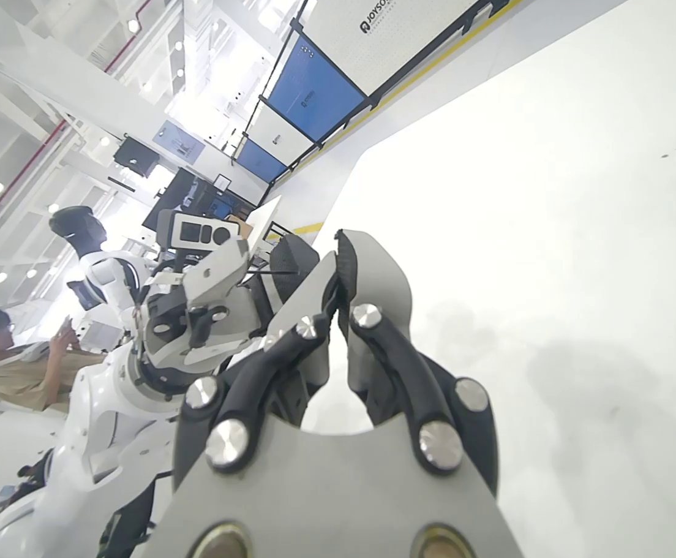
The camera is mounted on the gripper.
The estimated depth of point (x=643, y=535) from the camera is 13.4 cm.
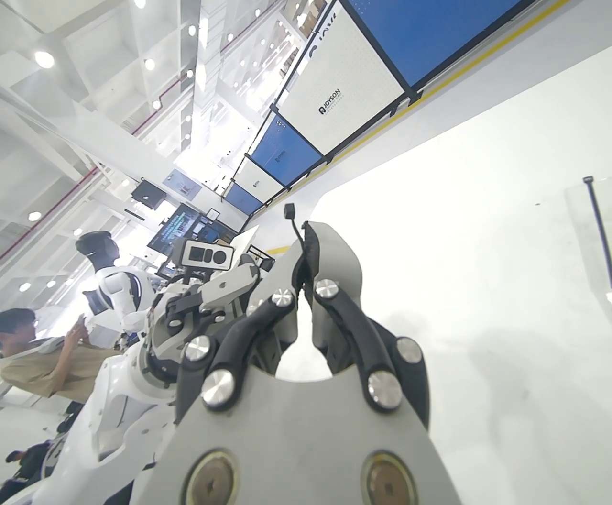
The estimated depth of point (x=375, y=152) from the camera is 213.2 cm.
